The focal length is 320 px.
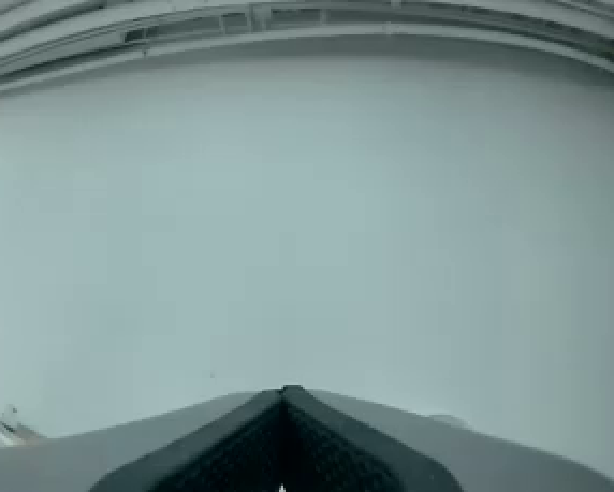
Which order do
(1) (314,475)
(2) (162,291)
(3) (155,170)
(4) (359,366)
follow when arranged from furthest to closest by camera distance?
(3) (155,170), (2) (162,291), (4) (359,366), (1) (314,475)

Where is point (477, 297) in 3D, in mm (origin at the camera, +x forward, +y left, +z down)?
(1018, -566, 173)

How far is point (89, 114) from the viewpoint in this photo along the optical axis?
54.86 inches

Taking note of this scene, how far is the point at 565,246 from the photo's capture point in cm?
104.5

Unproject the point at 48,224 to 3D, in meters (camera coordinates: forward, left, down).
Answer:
(1.213, 1.171, -0.087)

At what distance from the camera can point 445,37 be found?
1403 millimetres

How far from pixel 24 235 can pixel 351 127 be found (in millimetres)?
1565

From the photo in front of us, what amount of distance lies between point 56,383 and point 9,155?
132.6cm

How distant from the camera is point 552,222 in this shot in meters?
1.076

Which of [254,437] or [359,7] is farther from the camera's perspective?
[359,7]

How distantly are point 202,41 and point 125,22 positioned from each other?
43.7cm

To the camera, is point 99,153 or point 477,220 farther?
point 99,153

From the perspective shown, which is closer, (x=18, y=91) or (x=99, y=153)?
(x=99, y=153)

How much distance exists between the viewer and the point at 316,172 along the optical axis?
1197 mm

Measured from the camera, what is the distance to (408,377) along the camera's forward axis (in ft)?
3.151

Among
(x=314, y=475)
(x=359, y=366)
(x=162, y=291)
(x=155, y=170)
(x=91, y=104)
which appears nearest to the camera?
(x=314, y=475)

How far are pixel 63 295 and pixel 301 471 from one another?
1.418 metres

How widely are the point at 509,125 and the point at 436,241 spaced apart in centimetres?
65.5

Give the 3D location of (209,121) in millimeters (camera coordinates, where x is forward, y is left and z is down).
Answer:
(1311, 422, -543)

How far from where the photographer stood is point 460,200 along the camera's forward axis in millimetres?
1127

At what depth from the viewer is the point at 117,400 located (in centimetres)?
98.1

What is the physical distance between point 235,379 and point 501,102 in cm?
154.1

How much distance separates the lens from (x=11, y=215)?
1249 mm
